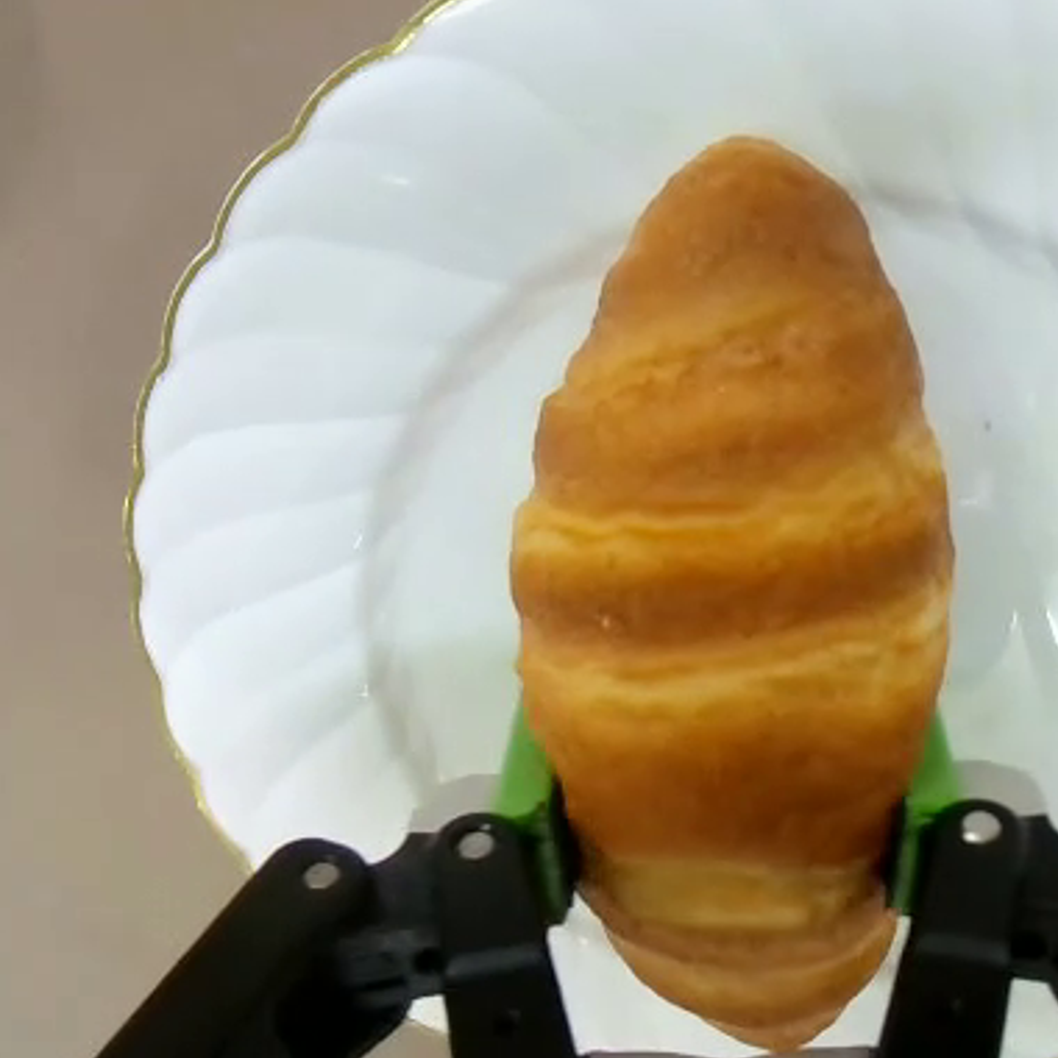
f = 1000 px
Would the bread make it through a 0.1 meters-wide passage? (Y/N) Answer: Y
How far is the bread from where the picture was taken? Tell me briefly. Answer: Close to 0.112 meters.
